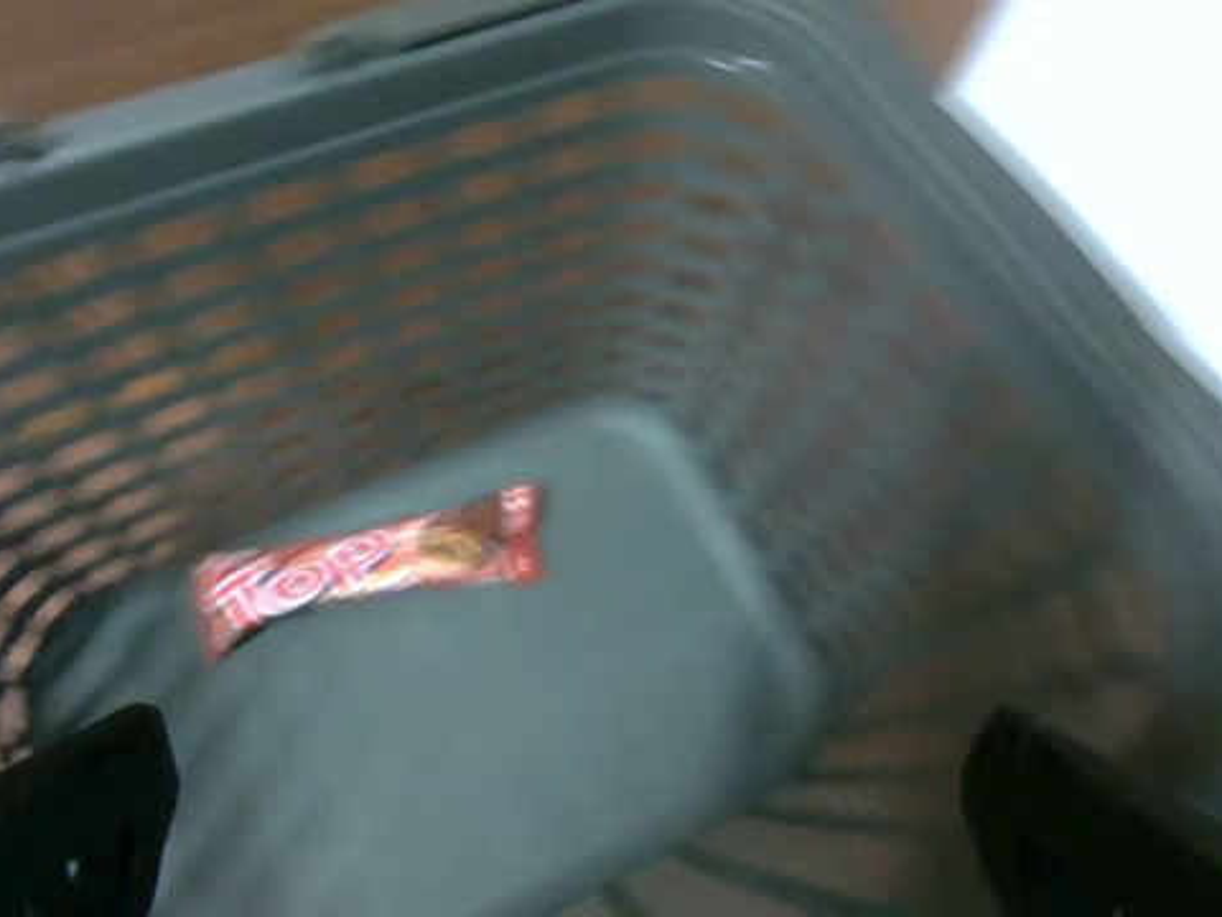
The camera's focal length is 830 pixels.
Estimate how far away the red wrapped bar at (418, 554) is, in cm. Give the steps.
True size ≈ 17.9 cm
Endpoints: (197, 611), (539, 524)
Size in pixels = √((539 − 197)² + (611 − 524)²) = 353 px
Distance = focal length × true size / size in pixels = 830 × 17.9 / 353 = 42.1 cm
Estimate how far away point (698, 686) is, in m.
0.419
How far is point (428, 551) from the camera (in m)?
0.419
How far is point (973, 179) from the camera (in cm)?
23.5
